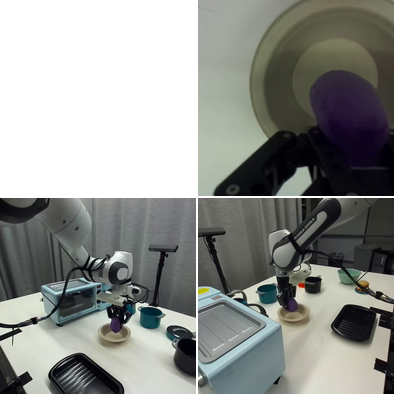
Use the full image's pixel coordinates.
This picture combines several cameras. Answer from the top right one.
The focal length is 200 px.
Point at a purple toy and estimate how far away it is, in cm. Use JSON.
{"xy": [347, 101], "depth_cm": 13.0}
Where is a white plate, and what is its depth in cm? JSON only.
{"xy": [258, 81], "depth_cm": 17.5}
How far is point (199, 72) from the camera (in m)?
0.209
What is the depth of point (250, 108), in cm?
21.9
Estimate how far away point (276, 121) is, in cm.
18.9
